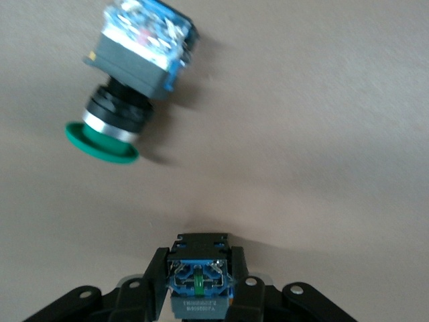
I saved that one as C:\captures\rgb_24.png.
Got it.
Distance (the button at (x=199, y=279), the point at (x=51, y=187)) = 113 millimeters
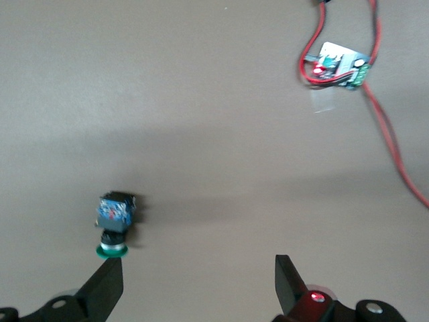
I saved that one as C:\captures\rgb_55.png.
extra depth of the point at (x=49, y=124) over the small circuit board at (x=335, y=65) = 56 millimeters
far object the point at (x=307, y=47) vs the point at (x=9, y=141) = the point at (x=9, y=141)
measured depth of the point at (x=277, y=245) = 326 millimeters
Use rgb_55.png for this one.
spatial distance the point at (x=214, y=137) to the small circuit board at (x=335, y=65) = 148 millimeters
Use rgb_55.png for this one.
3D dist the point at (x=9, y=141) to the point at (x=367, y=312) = 407 millimeters
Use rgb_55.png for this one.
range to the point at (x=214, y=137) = 303 millimeters
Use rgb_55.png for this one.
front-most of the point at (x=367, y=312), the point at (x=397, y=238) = the point at (x=367, y=312)
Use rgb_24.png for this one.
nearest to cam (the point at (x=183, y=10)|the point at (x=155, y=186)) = the point at (x=183, y=10)
